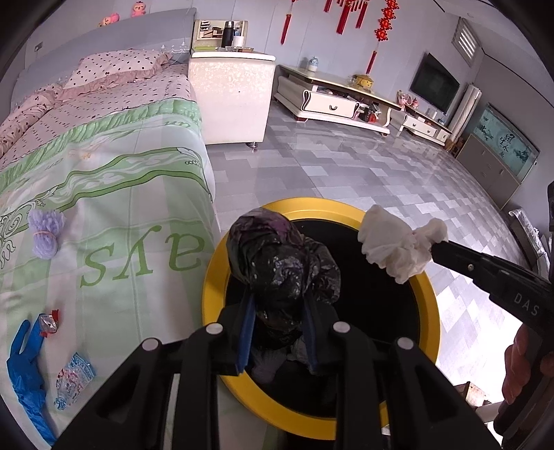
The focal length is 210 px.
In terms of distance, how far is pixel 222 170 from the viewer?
107.6 centimetres

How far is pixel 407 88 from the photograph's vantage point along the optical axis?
2277mm

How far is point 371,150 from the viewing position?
171.5 centimetres

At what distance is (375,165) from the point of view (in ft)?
4.989

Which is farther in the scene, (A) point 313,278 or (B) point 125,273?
(B) point 125,273

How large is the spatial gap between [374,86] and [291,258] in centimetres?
326.7

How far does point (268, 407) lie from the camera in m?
0.117

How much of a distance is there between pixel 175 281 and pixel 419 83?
4.024 metres

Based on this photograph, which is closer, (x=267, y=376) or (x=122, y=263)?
(x=122, y=263)

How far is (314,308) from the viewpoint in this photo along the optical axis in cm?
9.0

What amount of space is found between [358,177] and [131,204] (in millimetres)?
1359

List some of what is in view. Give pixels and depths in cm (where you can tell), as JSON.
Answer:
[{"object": "tissue", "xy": [398, 242], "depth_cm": 12.9}, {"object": "small red-silver wrapper", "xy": [48, 322]}, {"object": "green quilt", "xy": [114, 207], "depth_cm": 22.7}, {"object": "clear wrapper", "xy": [74, 377]}, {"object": "purple yarn tuft", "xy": [45, 232]}, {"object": "crumpled black plastic bag", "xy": [282, 262], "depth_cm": 9.9}]

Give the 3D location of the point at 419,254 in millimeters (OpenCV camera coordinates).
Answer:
(104, 14, 131)

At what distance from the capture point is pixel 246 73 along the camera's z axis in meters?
0.865

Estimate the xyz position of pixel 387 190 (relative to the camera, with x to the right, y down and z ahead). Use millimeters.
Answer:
(772, -315, 1315)

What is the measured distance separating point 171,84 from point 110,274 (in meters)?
0.885

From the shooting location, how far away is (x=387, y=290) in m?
0.269

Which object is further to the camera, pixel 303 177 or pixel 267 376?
pixel 303 177
